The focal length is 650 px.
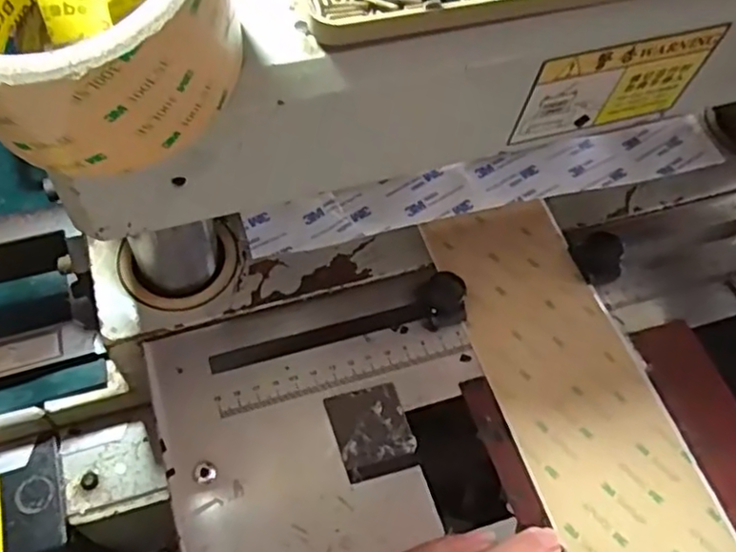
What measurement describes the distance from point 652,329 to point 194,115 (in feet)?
0.907

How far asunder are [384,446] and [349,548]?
4.8 cm

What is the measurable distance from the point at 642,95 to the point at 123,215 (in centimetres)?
23.3

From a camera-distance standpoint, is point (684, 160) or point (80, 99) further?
point (684, 160)

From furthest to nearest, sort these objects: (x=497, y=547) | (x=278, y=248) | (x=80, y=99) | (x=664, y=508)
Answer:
(x=278, y=248) → (x=664, y=508) → (x=497, y=547) → (x=80, y=99)

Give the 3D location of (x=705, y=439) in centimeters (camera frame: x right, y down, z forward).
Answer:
(16.3, 8.0, 33.8)

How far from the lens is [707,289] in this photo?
38.4 cm

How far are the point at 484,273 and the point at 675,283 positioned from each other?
10.9cm

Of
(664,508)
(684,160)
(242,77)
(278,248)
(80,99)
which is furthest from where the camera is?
(684,160)

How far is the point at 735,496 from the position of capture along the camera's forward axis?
1.071 ft

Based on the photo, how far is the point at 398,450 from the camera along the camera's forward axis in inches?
12.47

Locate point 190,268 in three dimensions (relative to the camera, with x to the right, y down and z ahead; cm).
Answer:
(-9.6, -0.4, 33.8)

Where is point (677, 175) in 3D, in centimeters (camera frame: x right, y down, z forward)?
(19.0, -6.3, 42.4)

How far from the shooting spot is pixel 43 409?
14.66 inches

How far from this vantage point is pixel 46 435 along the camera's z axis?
0.387 meters

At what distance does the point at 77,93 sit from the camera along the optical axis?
0.162 metres

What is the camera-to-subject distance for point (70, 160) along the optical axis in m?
0.191

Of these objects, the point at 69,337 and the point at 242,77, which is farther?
the point at 69,337

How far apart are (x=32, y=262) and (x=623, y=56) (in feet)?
1.026

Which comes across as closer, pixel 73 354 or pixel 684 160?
pixel 73 354

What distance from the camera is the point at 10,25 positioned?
0.216m

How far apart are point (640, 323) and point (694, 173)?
0.123 m

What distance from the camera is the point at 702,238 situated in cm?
40.2
